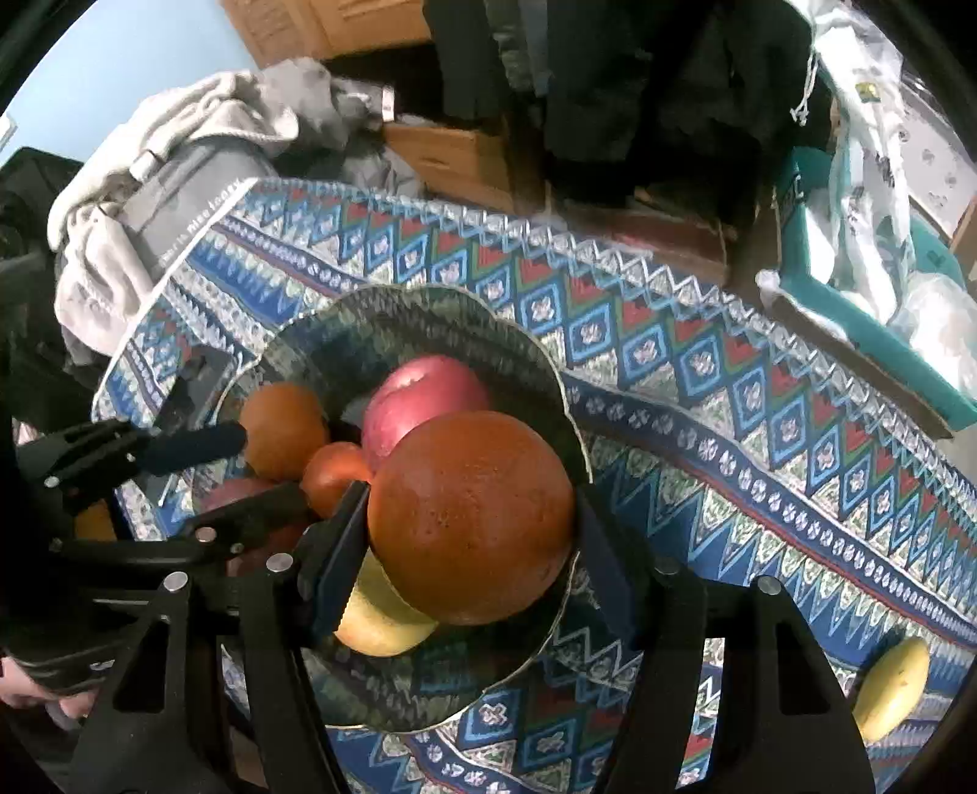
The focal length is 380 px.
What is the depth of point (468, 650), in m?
0.15
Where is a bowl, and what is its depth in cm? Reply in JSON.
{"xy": [341, 351], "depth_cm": 26.3}
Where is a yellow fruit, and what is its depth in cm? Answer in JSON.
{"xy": [378, 624], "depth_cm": 12.8}
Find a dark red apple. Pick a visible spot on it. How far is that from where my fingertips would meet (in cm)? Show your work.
Where the fingertips would meet: at (475, 499), depth ≈ 12.9 cm
Dark red apple: at (428, 387), depth ≈ 15.9 cm
Ahead = object depth − fingertip depth = 15.9 − 12.9 = 3.0 cm
Right of the fingertips ≈ -2.0 cm
Down from the fingertips ≈ -4.0 cm
Distance = √(ahead² + right² + down²) = √(3.0² + (-2.0)² + (-4.0)²) = 5.4 cm
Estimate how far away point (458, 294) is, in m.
0.19
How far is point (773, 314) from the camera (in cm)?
27.2
